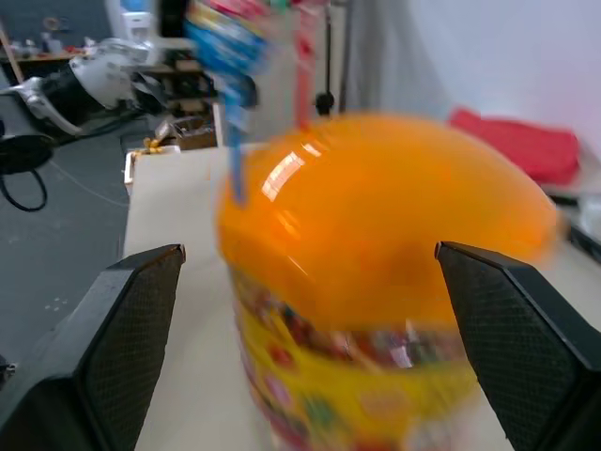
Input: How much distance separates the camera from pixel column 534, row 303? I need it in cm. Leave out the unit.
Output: 6.4
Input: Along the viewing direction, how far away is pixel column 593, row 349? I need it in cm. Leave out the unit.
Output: 5.6
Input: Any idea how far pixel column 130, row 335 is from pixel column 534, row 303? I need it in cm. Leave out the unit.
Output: 7.3
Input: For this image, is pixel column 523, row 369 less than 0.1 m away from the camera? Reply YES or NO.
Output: YES
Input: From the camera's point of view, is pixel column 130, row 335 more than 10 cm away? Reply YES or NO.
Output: NO
